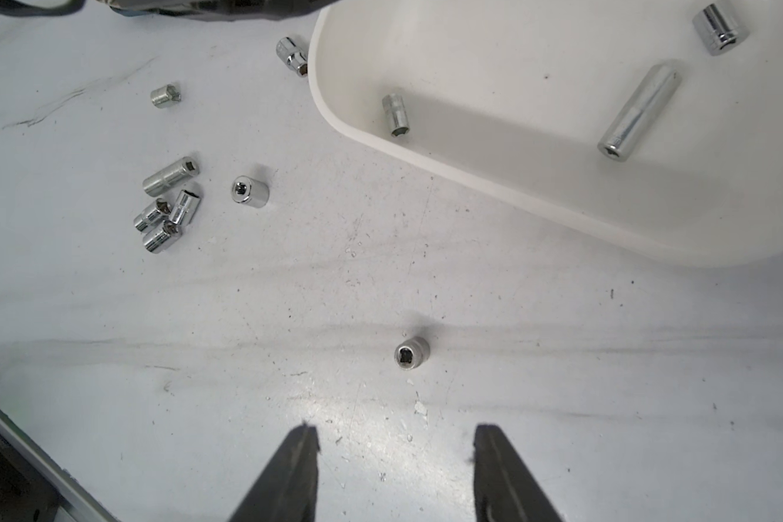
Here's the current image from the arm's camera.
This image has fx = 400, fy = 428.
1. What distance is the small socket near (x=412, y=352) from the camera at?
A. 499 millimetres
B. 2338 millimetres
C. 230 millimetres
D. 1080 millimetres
C.
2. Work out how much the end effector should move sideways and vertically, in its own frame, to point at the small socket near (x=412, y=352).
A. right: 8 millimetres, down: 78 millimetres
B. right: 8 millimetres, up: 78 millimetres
A.
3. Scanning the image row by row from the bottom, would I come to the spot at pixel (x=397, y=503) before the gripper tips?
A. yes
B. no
A.
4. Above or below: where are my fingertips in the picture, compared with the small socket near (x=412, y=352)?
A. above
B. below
B.
